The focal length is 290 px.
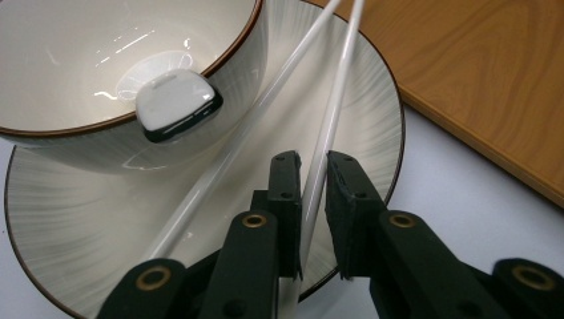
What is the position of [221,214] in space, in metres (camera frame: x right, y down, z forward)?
(-0.028, 0.026, 0.135)

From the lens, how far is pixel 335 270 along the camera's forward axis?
81 millimetres

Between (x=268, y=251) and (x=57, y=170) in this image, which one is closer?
(x=268, y=251)

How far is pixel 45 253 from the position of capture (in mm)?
116

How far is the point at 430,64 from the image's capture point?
16.6 cm

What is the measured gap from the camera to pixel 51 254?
0.117 metres

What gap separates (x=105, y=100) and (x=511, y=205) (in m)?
0.196

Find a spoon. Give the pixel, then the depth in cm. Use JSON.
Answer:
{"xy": [177, 105], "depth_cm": 5.9}

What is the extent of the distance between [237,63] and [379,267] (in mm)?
72

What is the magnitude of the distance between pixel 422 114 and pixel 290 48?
84mm

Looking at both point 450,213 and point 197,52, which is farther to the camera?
point 197,52

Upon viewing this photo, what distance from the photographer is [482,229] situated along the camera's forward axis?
0.125m

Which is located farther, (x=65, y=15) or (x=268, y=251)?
(x=65, y=15)

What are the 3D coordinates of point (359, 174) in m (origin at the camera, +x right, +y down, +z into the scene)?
(0.023, 0.004, 0.086)

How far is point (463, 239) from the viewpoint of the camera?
0.407 feet

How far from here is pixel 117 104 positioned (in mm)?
142

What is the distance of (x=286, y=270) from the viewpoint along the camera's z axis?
0.078 m

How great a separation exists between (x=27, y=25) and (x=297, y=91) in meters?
0.126
